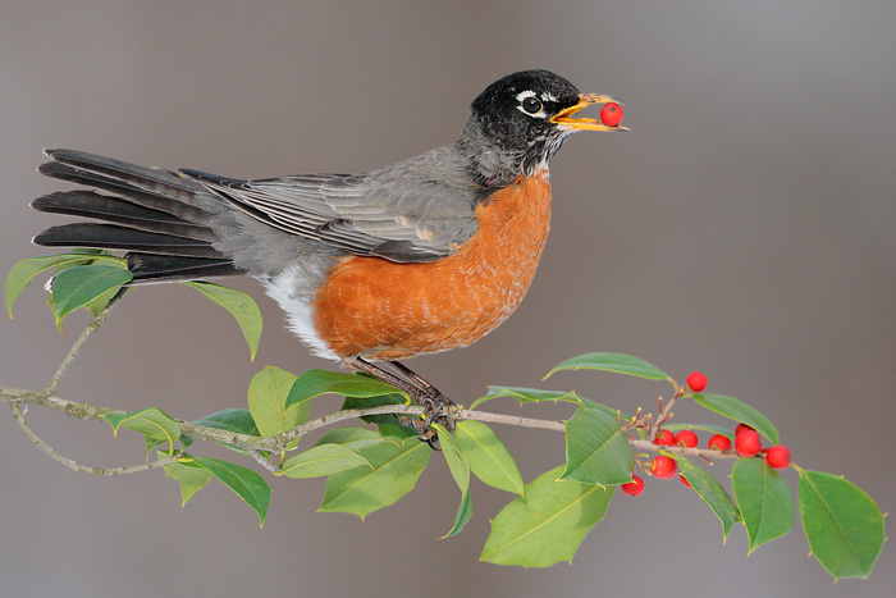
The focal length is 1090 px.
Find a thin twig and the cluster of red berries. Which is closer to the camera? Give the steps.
Thin twig: at (76, 464), depth ≈ 36.4 cm
Cluster of red berries: at (716, 443), depth ≈ 41.5 cm
Depths: 36.4 < 41.5
Closer: thin twig
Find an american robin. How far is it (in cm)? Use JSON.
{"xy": [353, 229], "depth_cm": 48.1}
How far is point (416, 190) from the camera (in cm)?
49.4
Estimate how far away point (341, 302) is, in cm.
46.6
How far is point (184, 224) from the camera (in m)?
0.45
